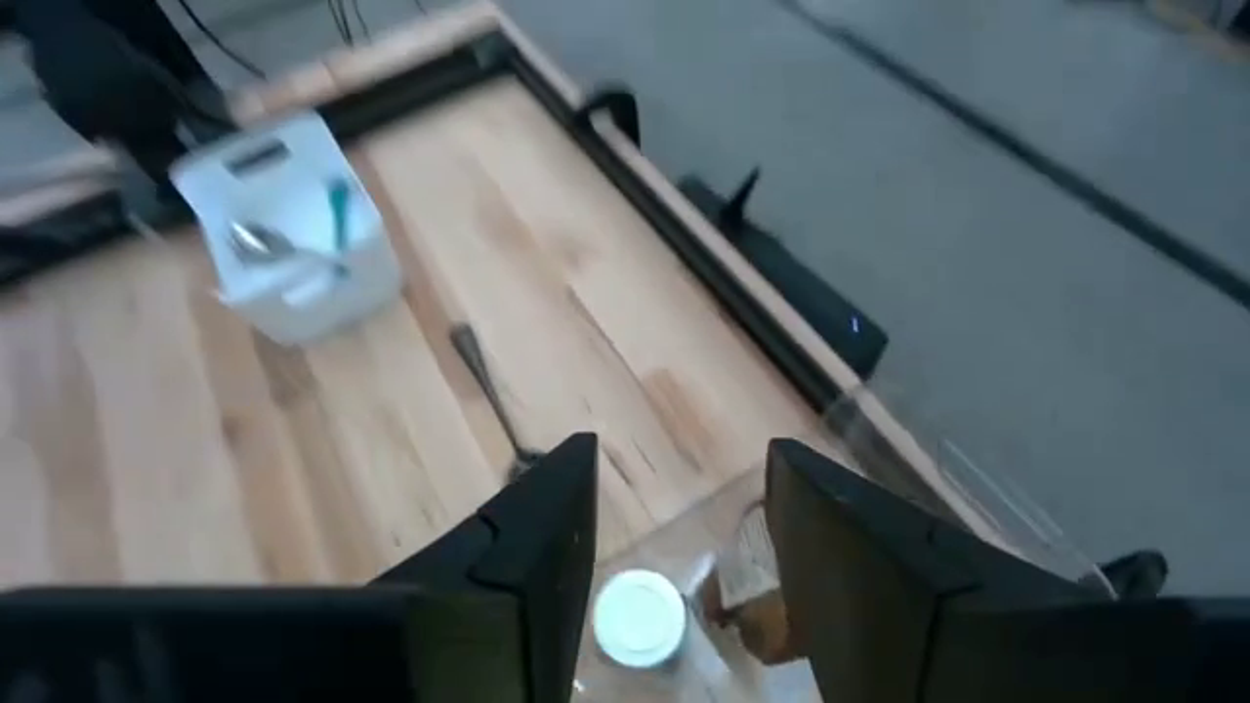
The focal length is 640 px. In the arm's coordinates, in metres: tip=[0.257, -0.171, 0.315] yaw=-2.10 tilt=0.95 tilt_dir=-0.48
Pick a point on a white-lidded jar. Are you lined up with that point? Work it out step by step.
White-lidded jar: pixel (635, 616)
Where the gripper would land if it went straight down: (681, 670)
Offset right in the image ≈ -0.021 m
Offset up in the image ≈ 0.021 m
Image right, in the arm's axes = (cos(yaw), sin(yaw)) = (cos(-2.10), sin(-2.10)) = (-0.505, -0.863)
Image up, in the arm's axes = (-sin(yaw), cos(yaw)) = (0.863, -0.505)
Move = offset right × image right + offset up × image up = -0.021 × (-0.505, -0.863) + 0.021 × (0.863, -0.505) = (0.029, 0.008) m
Target = tip + move = (0.257, -0.171) + (0.029, 0.008) = (0.286, -0.163) m
Length of the move = √(0.029² + 0.008²) = 0.030 m
Lined up (within 0.02 m)? 0.030 ≥ 0.02, so no
